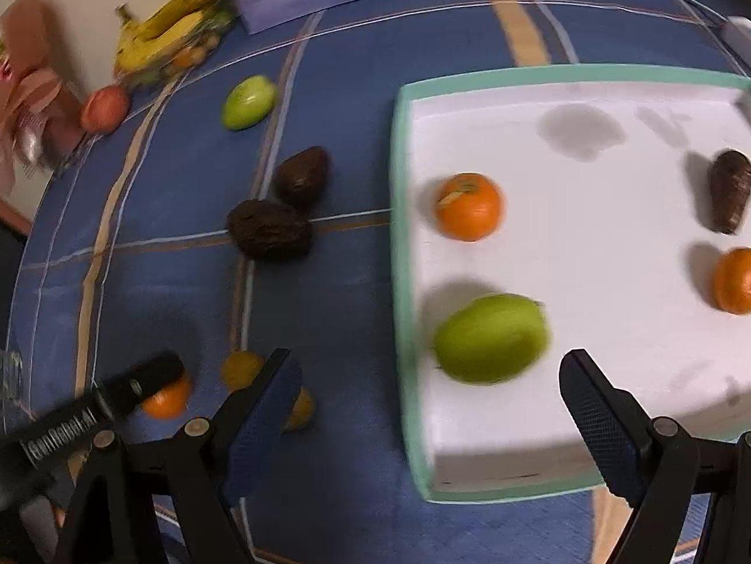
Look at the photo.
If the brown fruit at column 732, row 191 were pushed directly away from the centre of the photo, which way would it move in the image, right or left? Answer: right
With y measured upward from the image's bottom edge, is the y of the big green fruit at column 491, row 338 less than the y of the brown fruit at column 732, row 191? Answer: yes
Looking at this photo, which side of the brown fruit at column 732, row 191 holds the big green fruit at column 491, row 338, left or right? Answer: left
